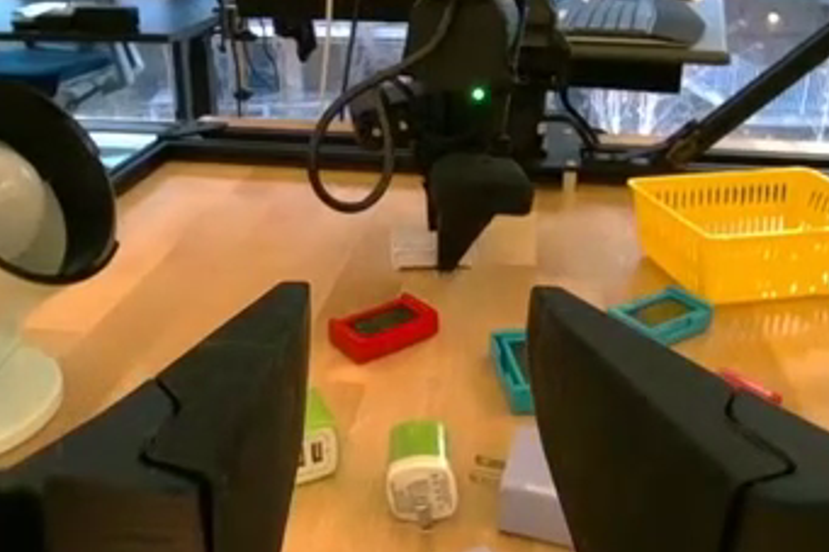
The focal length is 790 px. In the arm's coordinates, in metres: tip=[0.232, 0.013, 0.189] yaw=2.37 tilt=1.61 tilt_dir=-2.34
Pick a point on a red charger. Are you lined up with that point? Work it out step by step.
Red charger: at (370, 334)
Going straight down, the gripper lands: below the image
Error right in the image ≈ 0.007 m
Error up in the image ≈ 0.329 m
Image right, in the arm's axes = (cos(yaw), sin(yaw)) = (cos(2.37), sin(2.37)) = (-0.717, 0.697)
Image up, in the arm's axes = (-sin(yaw), cos(yaw)) = (-0.697, -0.717)
Move = error right · image right + error up · image up = 0.007 · (-0.717, 0.697) + 0.329 · (-0.697, -0.717) = (-0.234, -0.231) m
Goal = tip + move = (0.232, 0.013) + (-0.234, -0.231) = (-0.002, -0.218) m
Length of the move = √((-0.234)² + (-0.231)²) = 0.329 m
Lined up (within 0.02 m)? 0.329 ≥ 0.02, so no
